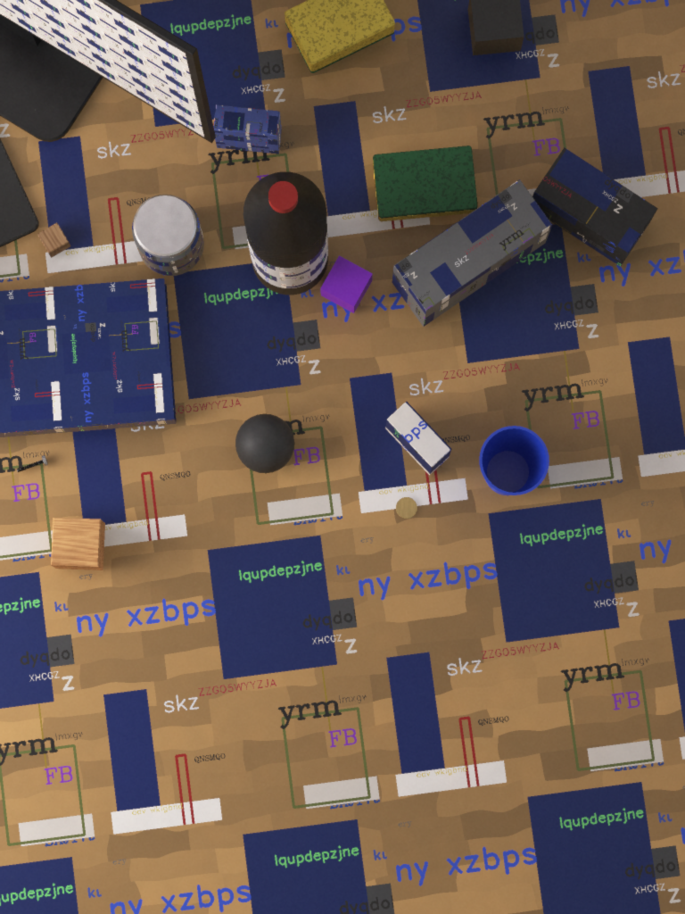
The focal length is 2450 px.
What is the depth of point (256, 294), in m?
2.807
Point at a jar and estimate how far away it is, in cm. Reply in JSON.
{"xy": [168, 235], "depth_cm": 270.8}
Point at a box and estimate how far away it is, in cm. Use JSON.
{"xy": [593, 206], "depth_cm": 274.2}
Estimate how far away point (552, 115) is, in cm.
283.2
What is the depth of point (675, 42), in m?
2.842
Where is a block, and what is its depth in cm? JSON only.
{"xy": [495, 26], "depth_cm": 278.8}
